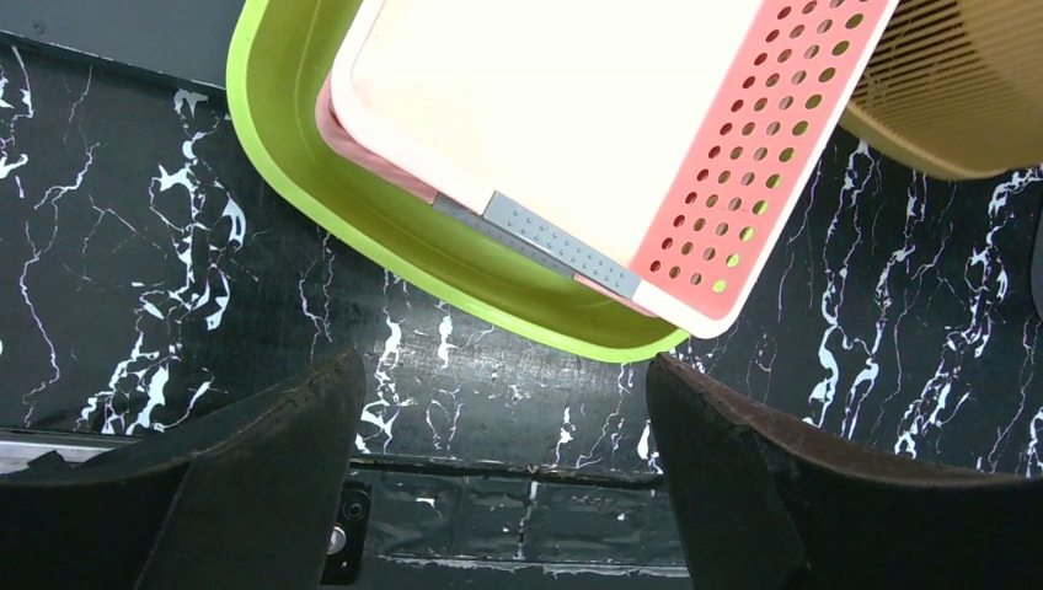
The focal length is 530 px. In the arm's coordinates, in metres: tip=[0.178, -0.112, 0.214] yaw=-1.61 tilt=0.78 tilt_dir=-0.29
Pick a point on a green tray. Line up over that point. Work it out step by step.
Green tray: pixel (447, 246)
Spot straight below the gripper: (447, 305)
Offset right in the picture ≈ 0.009 m
Offset up in the picture ≈ 0.027 m
Picture right, in the arm's axes = (cos(yaw), sin(yaw)) = (cos(-1.61), sin(-1.61)) = (-0.039, -0.999)
Picture up, in the arm's axes = (-sin(yaw), cos(yaw)) = (0.999, -0.039)
Move = offset right · picture right + offset up · picture up = 0.009 · (-0.039, -0.999) + 0.027 · (0.999, -0.039) = (0.027, -0.010) m
New position = tip + move = (0.178, -0.112) + (0.027, -0.010) = (0.205, -0.122) m
Length of the move = √(0.027² + (-0.010)²) = 0.029 m
Lined up before the move (within 0.02 m)? 0.029 ≥ 0.02, so no
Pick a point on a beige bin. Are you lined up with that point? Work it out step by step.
Beige bin: pixel (946, 98)
Spot straight below the gripper: (447, 305)
Offset right in the picture ≈ 0.314 m
Offset up in the picture ≈ 0.122 m
Picture right, in the arm's axes = (cos(yaw), sin(yaw)) = (cos(-1.61), sin(-1.61)) = (-0.039, -0.999)
Picture up, in the arm's axes = (-sin(yaw), cos(yaw)) = (0.999, -0.039)
Move = offset right · picture right + offset up · picture up = 0.314 · (-0.039, -0.999) + 0.122 · (0.999, -0.039) = (0.110, -0.318) m
New position = tip + move = (0.178, -0.112) + (0.110, -0.318) = (0.288, -0.430) m
Length of the move = √(0.110² + (-0.318)²) = 0.336 m
Lined up (within 0.02 m)? 0.336 ≥ 0.02, so no
